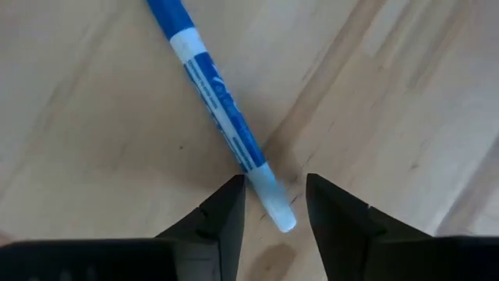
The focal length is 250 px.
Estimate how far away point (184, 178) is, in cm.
10.1
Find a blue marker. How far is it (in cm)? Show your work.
Pixel: (220, 108)
Opposite edges: (212, 118), (236, 105)
Size in the image = √((236 - 212)² + (118 - 105)²) = 27 px
Physical size ≈ 1.0 cm
Distance from the camera = focal length · physical size / size in the image = 250 · 1.0 / 27 = 9.3 cm
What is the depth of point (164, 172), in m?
0.099
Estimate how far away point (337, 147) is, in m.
0.108
